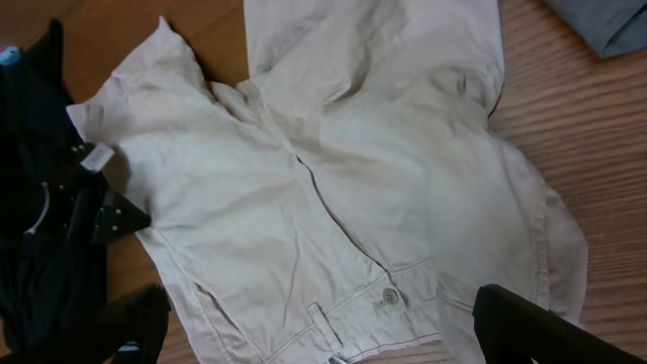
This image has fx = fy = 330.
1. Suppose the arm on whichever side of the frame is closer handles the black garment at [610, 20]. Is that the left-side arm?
no
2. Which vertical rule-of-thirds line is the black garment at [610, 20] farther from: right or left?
left
